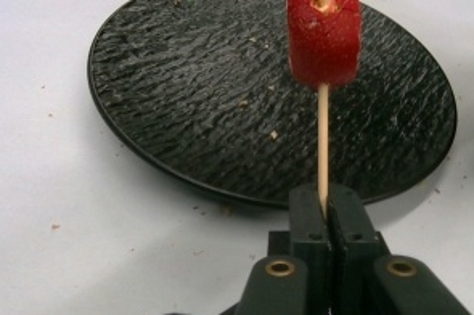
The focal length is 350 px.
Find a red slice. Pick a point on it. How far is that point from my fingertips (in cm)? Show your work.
Where the fingertips would meet: pixel (314, 216), depth: about 11.4 cm
Red slice: pixel (323, 24), depth: about 8.5 cm
Ahead = object depth - fingertip depth = 8.5 - 11.4 = -2.9 cm
Right of the fingertips: about 0.0 cm
Down from the fingertips: about -4.8 cm
Distance = sqrt(ahead^2 + right^2 + down^2) = sqrt((-2.9)^2 + 0.0^2 + (-4.8)^2) = 5.6 cm
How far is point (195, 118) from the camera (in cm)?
17.9
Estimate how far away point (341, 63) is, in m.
0.089
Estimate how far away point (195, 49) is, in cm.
21.5
